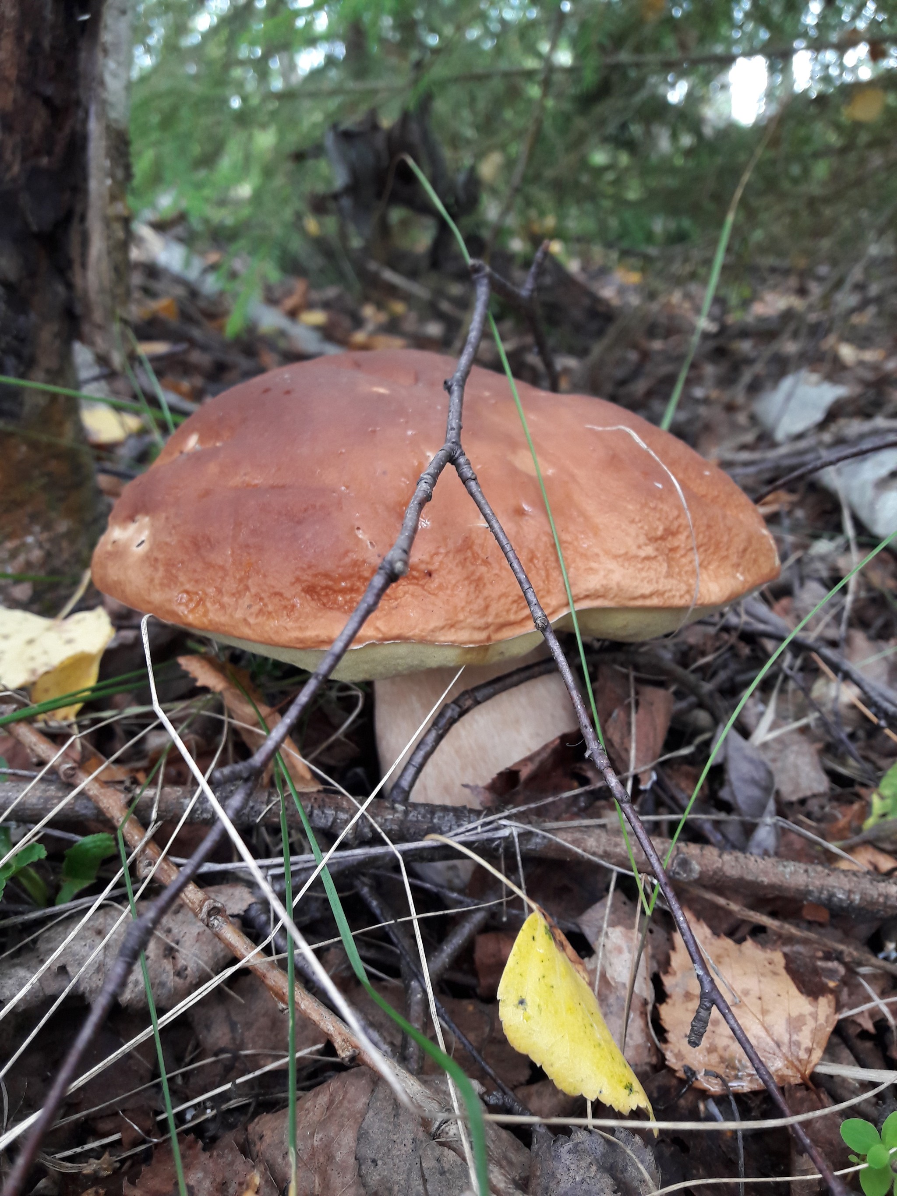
[INFO] longest extent of the brown mushroom cap: 0.142 m
[INFO] measured depth of the yellow fallen leaf at (563, 1020): 0.149 m
[INFO] line length the yellow fallen leaf at (563, 1020) to the brown mushroom cap at (347, 493): 0.110 m
